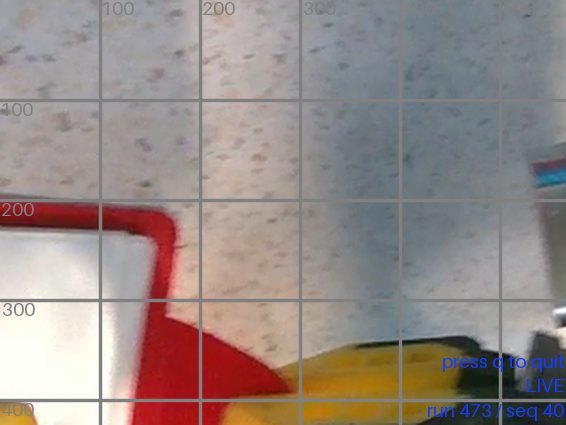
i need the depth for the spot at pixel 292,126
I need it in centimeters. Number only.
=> 23
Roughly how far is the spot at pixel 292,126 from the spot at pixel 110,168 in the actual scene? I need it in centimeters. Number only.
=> 6
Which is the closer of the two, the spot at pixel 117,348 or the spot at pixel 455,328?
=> spot at pixel 117,348
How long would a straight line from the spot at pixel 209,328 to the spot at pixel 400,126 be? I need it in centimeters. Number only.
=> 10
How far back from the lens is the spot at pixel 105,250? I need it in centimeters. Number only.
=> 20
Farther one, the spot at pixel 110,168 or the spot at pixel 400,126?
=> spot at pixel 400,126
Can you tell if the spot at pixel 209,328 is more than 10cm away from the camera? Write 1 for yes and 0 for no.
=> 1
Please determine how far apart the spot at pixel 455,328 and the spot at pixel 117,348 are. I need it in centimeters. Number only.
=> 16
